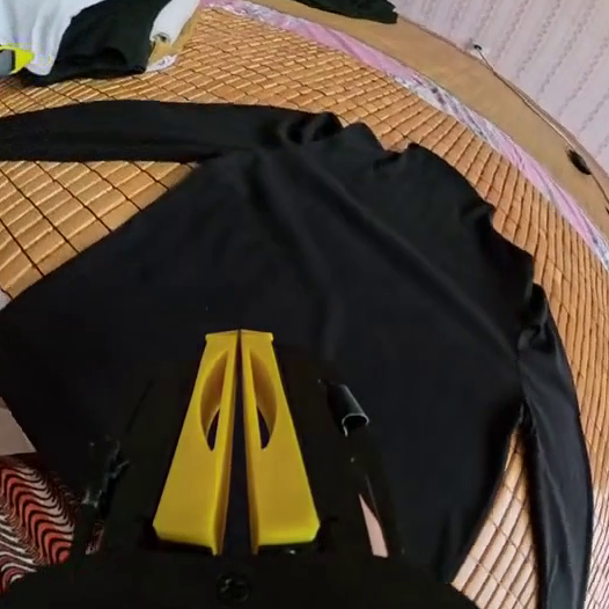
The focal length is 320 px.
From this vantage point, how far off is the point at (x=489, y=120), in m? 0.872
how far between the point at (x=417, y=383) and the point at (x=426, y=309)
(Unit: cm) 9.8
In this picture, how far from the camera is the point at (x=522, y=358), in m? 0.415
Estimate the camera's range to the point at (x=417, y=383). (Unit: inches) 13.4
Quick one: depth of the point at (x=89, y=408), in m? 0.228
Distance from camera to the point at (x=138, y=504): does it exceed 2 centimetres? yes
